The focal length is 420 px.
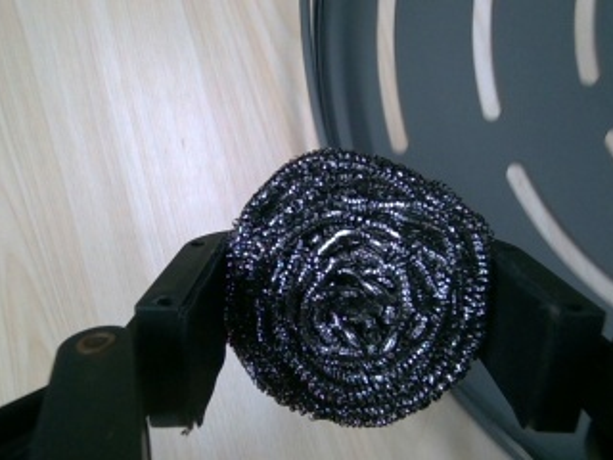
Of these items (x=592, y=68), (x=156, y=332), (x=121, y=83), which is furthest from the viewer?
(x=121, y=83)

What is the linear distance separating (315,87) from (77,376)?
0.510 ft

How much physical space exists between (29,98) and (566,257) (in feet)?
0.84

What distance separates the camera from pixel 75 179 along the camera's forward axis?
20.0cm

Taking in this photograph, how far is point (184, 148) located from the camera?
19.3 centimetres

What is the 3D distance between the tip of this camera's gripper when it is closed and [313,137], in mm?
86

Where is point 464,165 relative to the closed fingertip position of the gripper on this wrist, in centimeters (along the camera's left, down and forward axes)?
(-5.8, -3.4, 6.3)

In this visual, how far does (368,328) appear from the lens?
6.7 cm

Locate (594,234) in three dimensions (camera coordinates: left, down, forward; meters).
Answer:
(-0.117, 0.002, 0.168)

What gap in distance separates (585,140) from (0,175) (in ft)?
0.88

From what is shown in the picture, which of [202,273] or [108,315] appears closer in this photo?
[202,273]

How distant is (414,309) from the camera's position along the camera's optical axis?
0.07 metres

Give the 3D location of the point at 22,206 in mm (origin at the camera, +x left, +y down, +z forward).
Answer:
(141, -12, 204)

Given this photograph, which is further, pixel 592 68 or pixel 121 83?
pixel 121 83

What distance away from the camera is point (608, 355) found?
0.205 feet

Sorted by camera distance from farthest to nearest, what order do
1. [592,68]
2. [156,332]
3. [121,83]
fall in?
[121,83], [592,68], [156,332]

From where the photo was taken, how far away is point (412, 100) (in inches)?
7.02

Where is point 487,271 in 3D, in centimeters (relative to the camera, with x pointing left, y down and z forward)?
(-3.1, 0.7, 7.2)

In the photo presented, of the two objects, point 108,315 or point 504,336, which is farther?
point 108,315

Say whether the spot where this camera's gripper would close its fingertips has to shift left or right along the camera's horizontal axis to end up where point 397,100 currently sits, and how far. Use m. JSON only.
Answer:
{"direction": "right", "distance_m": 0.031}

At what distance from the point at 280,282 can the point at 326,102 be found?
12.9 cm

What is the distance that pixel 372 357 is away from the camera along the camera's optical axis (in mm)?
68

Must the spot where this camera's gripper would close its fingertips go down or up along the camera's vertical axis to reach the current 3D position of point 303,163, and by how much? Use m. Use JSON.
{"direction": "up", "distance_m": 0.018}

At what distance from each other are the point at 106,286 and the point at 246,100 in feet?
0.36

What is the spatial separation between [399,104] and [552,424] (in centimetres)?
14.1

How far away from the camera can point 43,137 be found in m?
0.20

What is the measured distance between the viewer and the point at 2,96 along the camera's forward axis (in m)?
0.21
